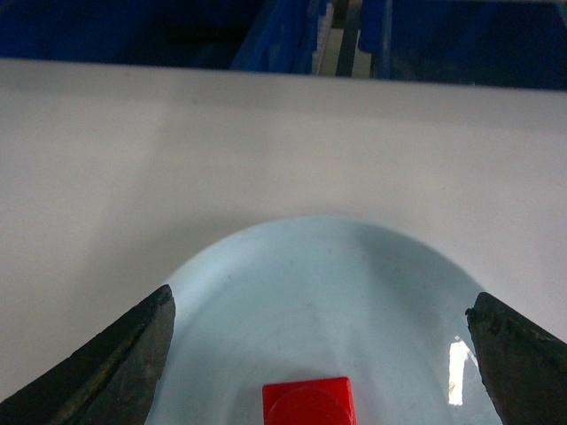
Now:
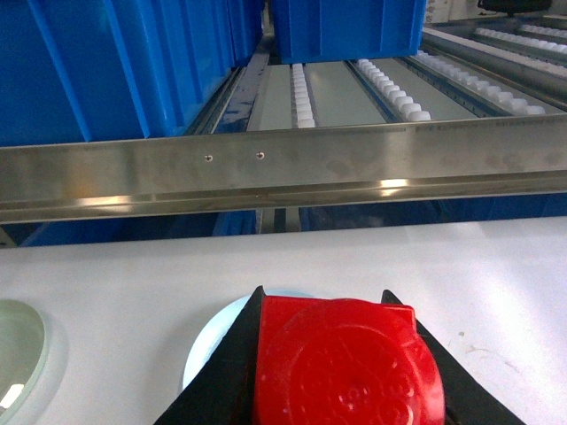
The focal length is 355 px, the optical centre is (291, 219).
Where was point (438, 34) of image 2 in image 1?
out of view
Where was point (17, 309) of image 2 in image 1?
out of view
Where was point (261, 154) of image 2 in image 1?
out of view
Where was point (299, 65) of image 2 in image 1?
out of view
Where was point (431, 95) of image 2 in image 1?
out of view
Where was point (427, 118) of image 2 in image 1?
out of view
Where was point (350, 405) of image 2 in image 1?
out of view
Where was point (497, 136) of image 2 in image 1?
out of view
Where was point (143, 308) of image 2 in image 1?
[69, 194]
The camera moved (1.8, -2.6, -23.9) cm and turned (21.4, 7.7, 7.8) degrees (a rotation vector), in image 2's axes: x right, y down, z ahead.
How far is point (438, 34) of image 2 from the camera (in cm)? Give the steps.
Same point in image 1: out of view, so can't triangulate
Depth: about 95.5 cm
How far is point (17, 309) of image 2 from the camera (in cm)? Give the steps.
Same point in image 1: out of view, so can't triangulate
Depth: about 41.4 cm
